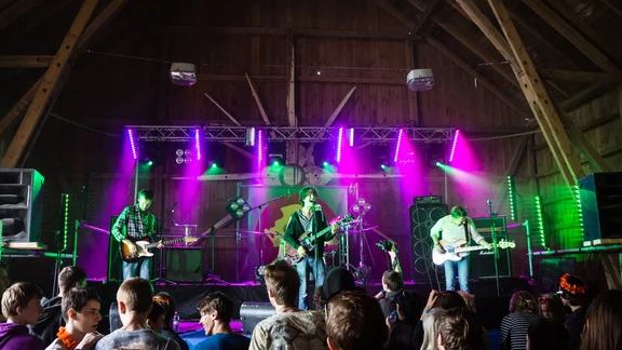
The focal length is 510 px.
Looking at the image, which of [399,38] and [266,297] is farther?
[399,38]

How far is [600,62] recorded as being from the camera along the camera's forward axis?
996 cm

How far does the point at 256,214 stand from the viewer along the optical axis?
1176 centimetres

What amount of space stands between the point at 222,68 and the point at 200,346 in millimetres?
10375

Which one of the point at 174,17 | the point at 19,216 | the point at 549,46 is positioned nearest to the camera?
the point at 19,216

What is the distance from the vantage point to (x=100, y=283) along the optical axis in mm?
7939

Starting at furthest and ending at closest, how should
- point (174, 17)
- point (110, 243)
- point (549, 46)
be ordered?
point (174, 17) → point (549, 46) → point (110, 243)

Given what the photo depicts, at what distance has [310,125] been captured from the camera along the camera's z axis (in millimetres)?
12465

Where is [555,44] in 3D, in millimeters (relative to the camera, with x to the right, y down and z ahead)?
(5109, -2718, 10791)

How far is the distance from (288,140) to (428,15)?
175 inches

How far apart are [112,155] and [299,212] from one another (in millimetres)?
7045

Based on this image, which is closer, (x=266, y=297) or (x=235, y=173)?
(x=266, y=297)

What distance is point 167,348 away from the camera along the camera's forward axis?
2614 mm

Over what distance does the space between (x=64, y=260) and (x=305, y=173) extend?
17.9 feet

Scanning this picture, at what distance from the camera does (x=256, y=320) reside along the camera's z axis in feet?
16.3

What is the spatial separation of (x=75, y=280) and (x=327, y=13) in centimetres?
1066

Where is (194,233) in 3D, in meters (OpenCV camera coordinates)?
(-2.64, 1.34, 11.69)

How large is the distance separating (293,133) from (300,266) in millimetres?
5691

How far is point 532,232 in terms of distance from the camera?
1223 cm

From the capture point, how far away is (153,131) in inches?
463

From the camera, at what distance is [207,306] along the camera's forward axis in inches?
132

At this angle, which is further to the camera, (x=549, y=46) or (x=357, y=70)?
(x=357, y=70)

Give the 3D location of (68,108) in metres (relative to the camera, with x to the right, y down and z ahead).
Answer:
(-5.65, -1.55, 11.97)
